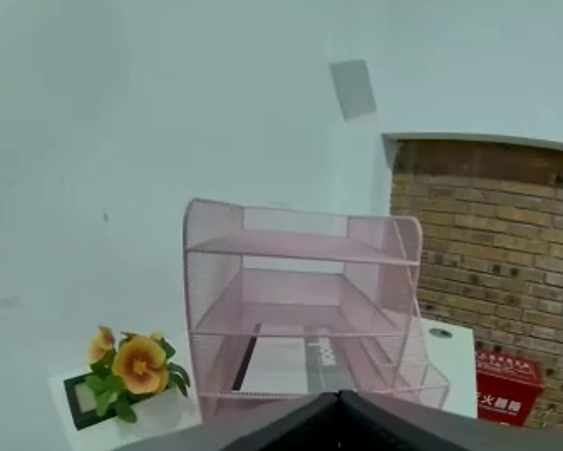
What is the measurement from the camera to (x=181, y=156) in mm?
531

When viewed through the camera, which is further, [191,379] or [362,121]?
[362,121]

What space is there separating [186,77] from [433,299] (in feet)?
3.696

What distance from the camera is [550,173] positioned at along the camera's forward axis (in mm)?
657

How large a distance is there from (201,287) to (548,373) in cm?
131.5

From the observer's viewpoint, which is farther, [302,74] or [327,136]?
[327,136]

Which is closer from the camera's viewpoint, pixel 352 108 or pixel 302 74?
pixel 302 74

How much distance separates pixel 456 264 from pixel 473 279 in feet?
0.316

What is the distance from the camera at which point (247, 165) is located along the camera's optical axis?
66.8cm

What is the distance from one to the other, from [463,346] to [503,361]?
1.724 feet

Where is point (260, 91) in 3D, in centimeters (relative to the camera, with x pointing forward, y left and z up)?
(67.7, 6.5, 36.2)

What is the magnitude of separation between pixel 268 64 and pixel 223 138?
0.903ft

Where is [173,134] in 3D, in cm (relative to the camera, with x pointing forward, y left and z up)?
(51.3, 22.0, 18.5)

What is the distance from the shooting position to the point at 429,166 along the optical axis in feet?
3.193

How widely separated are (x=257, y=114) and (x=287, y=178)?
20.9 cm

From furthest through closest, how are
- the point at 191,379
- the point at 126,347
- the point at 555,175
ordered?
the point at 555,175 > the point at 191,379 > the point at 126,347

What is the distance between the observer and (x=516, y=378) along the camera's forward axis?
0.554m

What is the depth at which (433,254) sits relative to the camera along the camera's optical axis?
0.940 meters

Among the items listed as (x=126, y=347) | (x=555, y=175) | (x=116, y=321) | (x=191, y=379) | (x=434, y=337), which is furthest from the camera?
(x=555, y=175)

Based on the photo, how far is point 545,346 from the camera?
59.3cm

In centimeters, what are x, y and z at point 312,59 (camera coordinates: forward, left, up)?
(83.2, -8.5, 58.2)

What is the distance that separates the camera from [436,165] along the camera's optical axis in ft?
3.130

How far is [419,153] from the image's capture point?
1002mm
